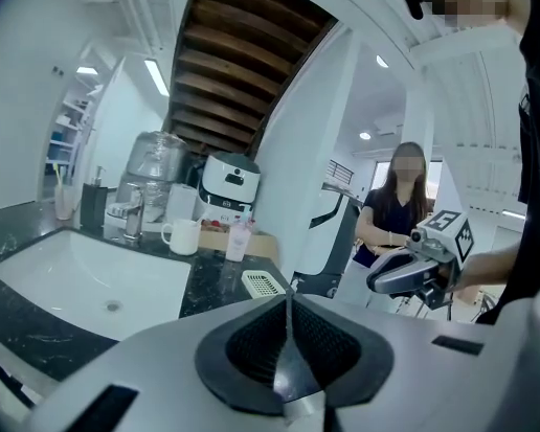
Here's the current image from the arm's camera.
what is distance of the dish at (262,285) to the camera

0.42m.

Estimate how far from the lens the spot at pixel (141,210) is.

0.44m.

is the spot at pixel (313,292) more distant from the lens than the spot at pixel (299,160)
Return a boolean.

True

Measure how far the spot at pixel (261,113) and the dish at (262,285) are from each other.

2.05m.

